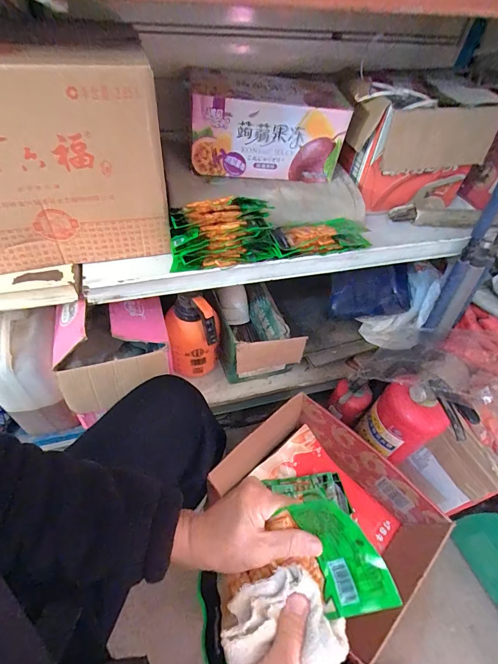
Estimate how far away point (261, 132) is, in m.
0.624
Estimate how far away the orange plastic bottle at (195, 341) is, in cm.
79.7
